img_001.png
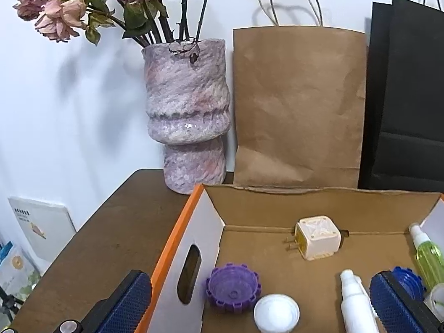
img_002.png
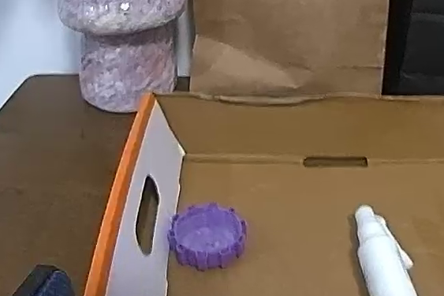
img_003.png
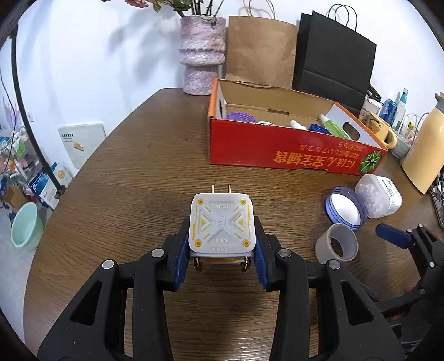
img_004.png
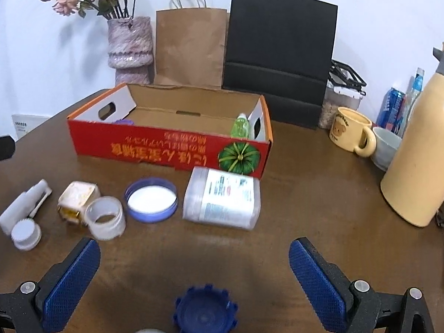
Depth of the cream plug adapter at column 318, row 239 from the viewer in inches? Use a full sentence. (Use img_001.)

Seen from the camera, the cream plug adapter at column 318, row 239 lies at a depth of 10.9 inches.

